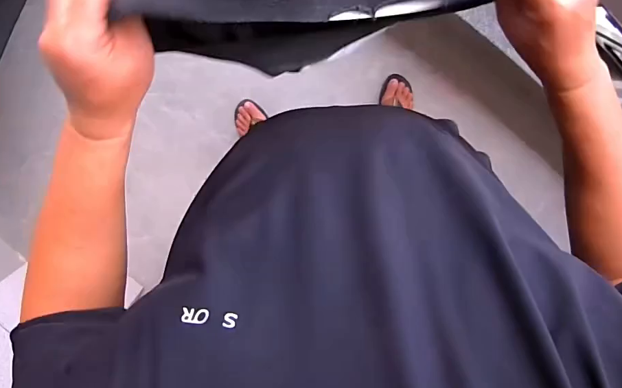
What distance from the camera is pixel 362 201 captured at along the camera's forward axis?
256mm

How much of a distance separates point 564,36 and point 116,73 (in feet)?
1.008

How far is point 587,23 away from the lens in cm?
23.5

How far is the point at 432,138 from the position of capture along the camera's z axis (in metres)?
0.298

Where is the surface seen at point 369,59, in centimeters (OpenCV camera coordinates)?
(18.8, -42.2, 128.5)

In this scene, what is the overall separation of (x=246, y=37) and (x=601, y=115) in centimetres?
28.2

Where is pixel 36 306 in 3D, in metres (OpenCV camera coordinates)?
(-0.237, 0.104, 0.305)

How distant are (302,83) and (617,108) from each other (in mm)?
1069

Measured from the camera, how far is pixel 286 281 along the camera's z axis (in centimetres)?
22.3

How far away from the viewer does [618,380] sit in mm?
144

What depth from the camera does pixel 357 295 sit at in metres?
0.211

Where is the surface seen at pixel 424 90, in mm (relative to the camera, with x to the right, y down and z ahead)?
(366, -326, 1287)

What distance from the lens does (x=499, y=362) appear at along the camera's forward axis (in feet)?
0.561

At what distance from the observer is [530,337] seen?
17.2cm

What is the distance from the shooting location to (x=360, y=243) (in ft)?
0.769
